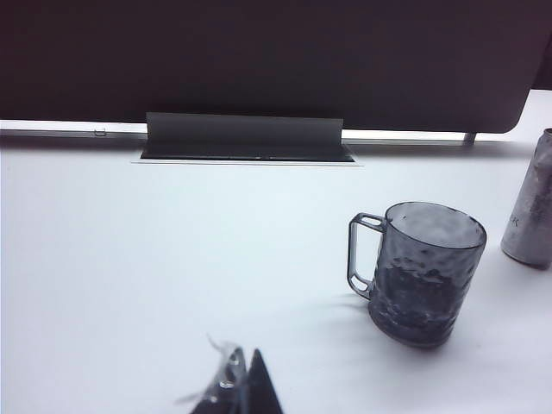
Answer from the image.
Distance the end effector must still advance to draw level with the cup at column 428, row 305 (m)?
0.166 m
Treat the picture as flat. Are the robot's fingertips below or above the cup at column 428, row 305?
below
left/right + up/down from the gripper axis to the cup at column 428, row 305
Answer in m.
right 0.120 m / down 0.134 m
